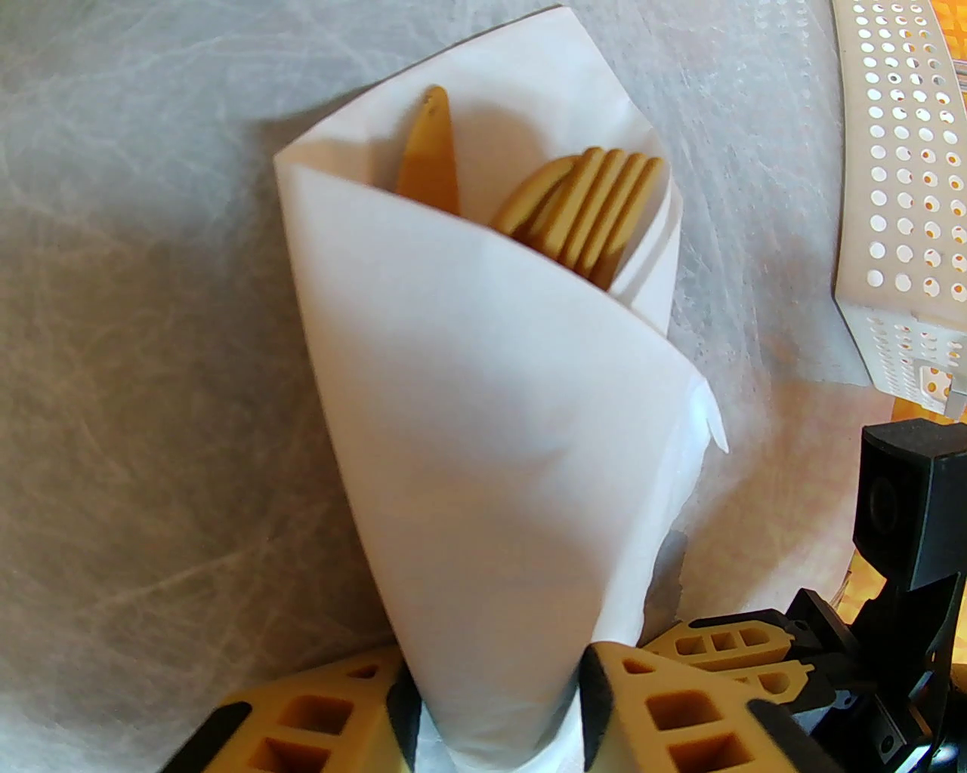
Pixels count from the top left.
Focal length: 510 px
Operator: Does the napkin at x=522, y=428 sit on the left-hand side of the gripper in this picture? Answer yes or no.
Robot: No.
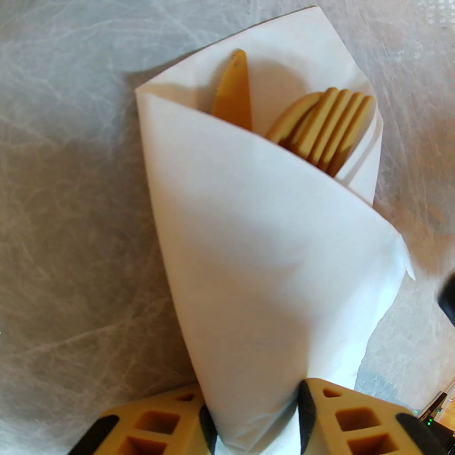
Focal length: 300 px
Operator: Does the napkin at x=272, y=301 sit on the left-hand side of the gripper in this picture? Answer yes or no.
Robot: No.
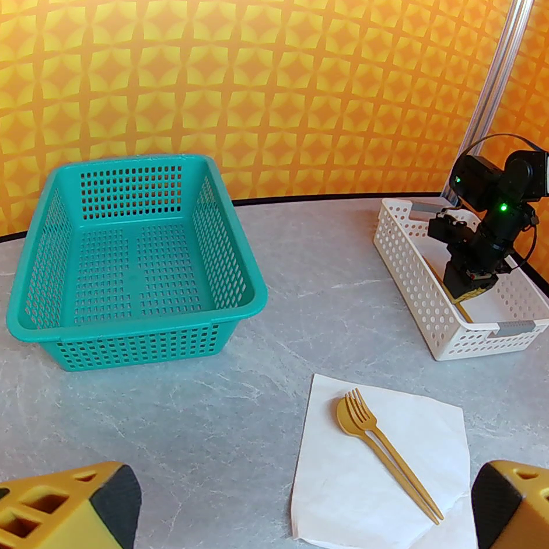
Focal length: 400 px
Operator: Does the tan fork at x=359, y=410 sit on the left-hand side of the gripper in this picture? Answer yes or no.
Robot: No.
